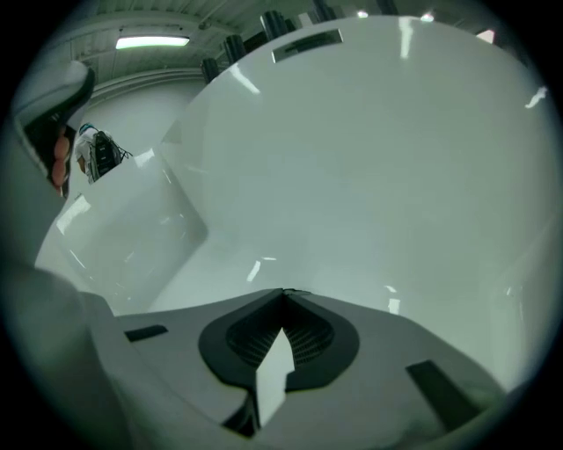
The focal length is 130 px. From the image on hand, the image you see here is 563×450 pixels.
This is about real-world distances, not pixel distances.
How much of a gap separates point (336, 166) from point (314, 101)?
11.2cm

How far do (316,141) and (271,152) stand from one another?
0.310 feet

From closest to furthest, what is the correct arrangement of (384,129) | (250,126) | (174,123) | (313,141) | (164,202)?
1. (384,129)
2. (313,141)
3. (250,126)
4. (174,123)
5. (164,202)

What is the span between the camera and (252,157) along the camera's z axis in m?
0.277

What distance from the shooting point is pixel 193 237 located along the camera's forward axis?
0.514 meters

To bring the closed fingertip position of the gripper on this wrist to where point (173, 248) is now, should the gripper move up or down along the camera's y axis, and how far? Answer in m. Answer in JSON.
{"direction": "down", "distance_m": 0.071}

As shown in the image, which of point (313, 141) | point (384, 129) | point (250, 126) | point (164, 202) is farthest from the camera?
point (164, 202)

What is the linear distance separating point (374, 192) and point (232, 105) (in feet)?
1.067

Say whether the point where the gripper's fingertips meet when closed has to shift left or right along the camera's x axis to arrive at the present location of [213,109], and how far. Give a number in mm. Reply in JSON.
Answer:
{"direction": "left", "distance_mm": 153}

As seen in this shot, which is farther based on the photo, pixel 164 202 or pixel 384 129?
pixel 164 202

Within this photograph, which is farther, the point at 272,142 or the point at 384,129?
the point at 272,142

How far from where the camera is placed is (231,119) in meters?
0.234

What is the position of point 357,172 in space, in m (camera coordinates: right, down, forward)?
(0.127, -0.083, 0.199)

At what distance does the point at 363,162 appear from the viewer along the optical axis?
0.601 ft

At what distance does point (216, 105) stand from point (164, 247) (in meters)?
0.628

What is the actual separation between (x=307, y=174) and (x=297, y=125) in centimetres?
9.1

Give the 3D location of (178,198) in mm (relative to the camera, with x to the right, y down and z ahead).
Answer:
(-456, -103, 488)

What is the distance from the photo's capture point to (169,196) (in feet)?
1.574

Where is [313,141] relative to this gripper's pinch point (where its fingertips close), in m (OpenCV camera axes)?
(0.060, -0.188, 0.094)

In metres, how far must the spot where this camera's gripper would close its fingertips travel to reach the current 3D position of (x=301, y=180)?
0.210

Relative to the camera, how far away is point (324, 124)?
17.5cm

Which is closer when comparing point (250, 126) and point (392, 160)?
point (392, 160)

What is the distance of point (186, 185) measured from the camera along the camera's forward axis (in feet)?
1.506

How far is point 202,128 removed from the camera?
10.96 inches

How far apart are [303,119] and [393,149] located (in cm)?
14.9

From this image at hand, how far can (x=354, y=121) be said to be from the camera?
15.2 cm

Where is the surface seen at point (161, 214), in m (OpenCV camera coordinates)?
(-0.549, -0.031, 0.477)
